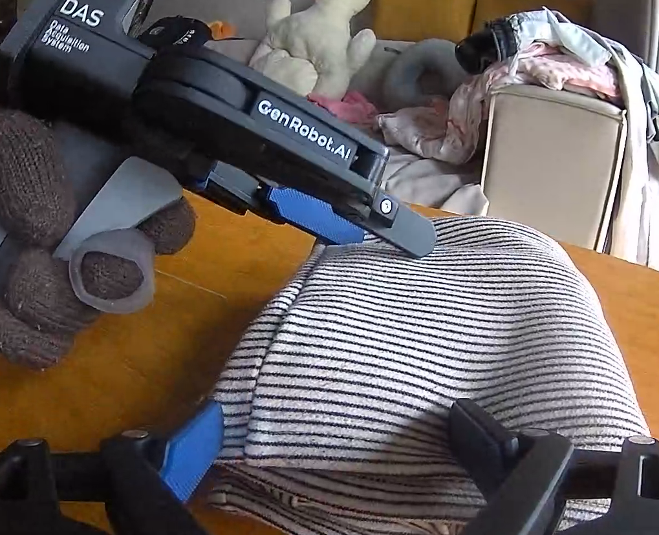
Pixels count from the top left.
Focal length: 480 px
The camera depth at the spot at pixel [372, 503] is 134 mm.
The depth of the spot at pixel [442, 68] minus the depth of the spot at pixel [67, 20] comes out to 1171 mm.
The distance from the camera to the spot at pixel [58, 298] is 143 mm.
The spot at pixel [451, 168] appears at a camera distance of 923 mm.
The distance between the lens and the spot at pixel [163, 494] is 68 mm.
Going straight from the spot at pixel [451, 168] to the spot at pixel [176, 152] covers 832 mm.
